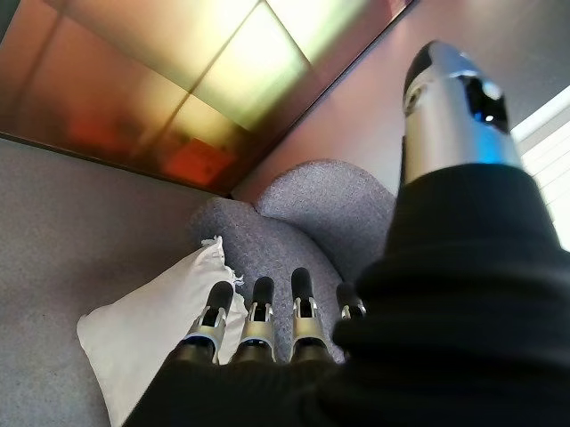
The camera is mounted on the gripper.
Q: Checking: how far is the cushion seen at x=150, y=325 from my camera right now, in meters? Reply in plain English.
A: From where the picture was taken, the cushion seen at x=150, y=325 is about 0.583 m away.
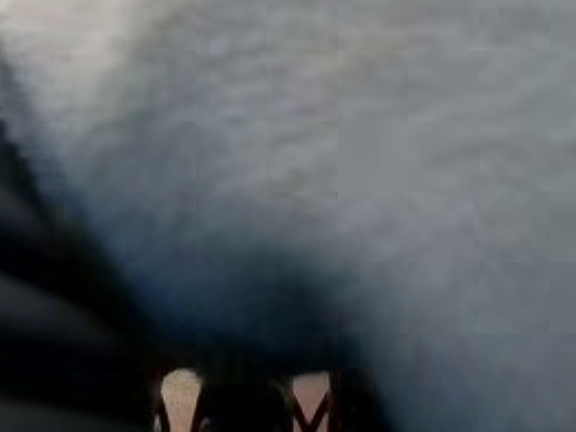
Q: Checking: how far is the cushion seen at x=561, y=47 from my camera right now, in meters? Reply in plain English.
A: From where the picture was taken, the cushion seen at x=561, y=47 is about 0.050 m away.
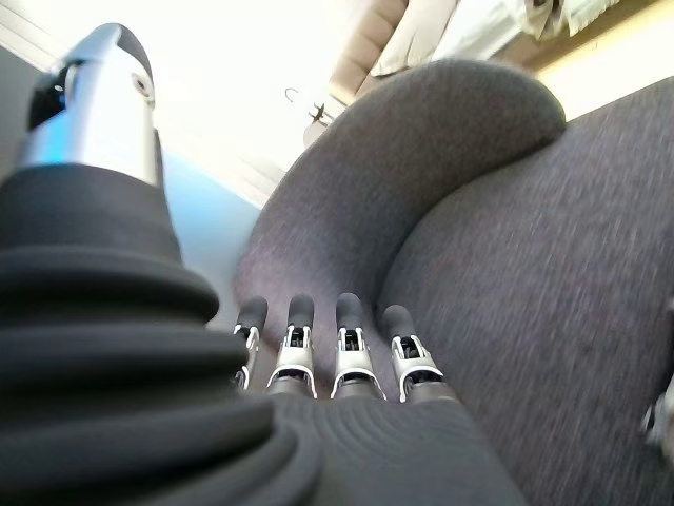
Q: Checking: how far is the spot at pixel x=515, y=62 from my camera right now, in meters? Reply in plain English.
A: From where the picture was taken, the spot at pixel x=515, y=62 is about 1.345 m away.
